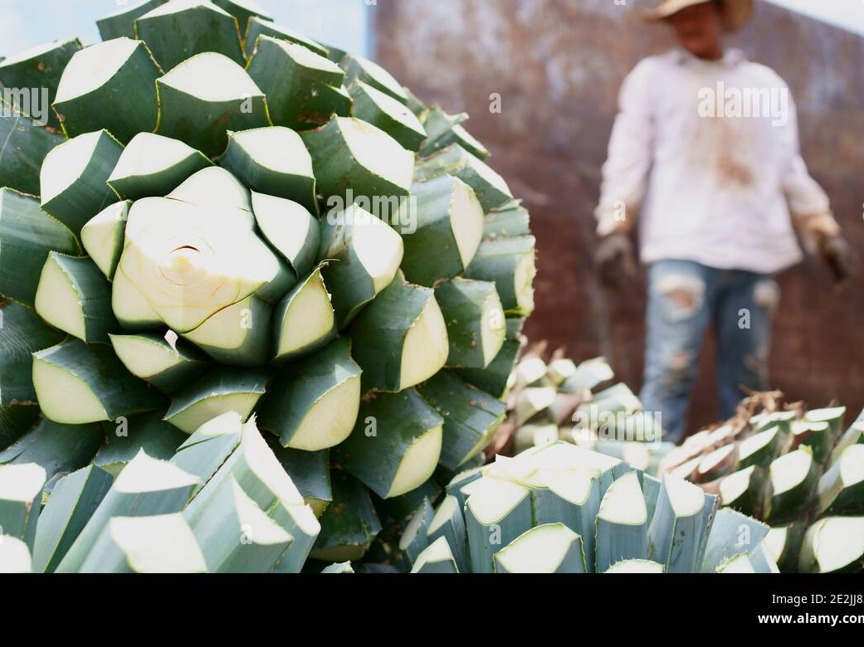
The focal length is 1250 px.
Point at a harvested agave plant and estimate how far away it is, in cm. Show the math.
Location: (577, 522)
Edges: (412, 515), (768, 528)
Span in pixels = sqrt((768 - 412)^2 + (528 - 515)^2) = 356 px
Physical span ≈ 34.6 cm
Depth = focal length * physical span / span in pixels = 1250 * 34.6 / 356 = 121.5 cm
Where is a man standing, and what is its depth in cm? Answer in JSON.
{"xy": [709, 198], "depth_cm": 382.6}
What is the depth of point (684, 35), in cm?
405.2
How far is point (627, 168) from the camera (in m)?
3.939
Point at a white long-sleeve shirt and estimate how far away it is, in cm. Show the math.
Location: (709, 163)
Edges: (635, 66), (784, 265)
Span in pixels = sqrt((784 - 635)^2 + (265 - 66)^2) = 249 px
Physical span ≈ 78.0 cm
Depth = focal length * physical span / span in pixels = 1250 * 78.0 / 249 = 391.6 cm
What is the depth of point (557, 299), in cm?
393.0
